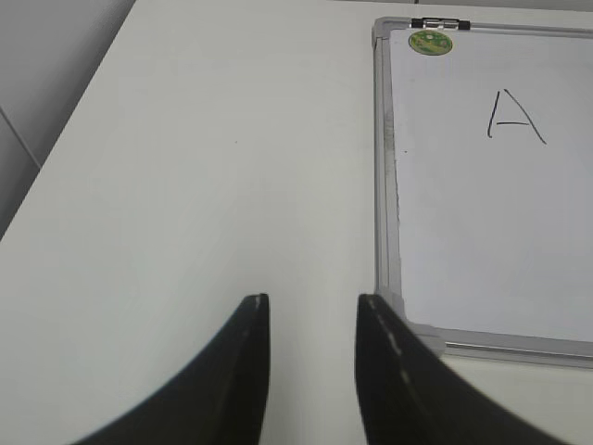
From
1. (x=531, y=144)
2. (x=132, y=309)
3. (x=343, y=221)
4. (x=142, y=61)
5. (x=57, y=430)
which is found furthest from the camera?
(x=142, y=61)

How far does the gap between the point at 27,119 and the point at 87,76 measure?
4.84 inches

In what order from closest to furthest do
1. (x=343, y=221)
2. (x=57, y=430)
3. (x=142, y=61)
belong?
1. (x=57, y=430)
2. (x=343, y=221)
3. (x=142, y=61)

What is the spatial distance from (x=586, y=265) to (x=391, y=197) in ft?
0.57

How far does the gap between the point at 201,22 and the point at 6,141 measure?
0.30 metres

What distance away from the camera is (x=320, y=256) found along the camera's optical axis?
40.2cm

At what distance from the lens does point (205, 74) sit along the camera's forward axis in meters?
0.56

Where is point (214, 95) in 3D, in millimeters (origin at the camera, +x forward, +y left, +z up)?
(537, 97, 132)

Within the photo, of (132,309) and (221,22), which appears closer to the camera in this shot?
(132,309)

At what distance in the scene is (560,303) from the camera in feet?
1.22

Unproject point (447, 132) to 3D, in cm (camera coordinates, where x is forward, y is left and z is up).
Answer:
(49.5, -16.4, 8.1)

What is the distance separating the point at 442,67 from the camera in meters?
0.57

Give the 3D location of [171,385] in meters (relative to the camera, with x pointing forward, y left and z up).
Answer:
(0.078, 0.021, -0.030)

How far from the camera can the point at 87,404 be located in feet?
1.06

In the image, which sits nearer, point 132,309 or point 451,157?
point 132,309

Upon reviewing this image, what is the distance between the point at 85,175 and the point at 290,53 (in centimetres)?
29.4

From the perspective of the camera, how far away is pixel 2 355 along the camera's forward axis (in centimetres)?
34.6

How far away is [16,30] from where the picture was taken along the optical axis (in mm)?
473

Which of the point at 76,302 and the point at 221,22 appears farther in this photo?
the point at 221,22

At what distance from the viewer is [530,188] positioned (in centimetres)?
44.6

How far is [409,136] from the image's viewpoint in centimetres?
49.1

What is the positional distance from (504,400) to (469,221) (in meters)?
0.16

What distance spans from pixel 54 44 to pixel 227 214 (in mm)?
308
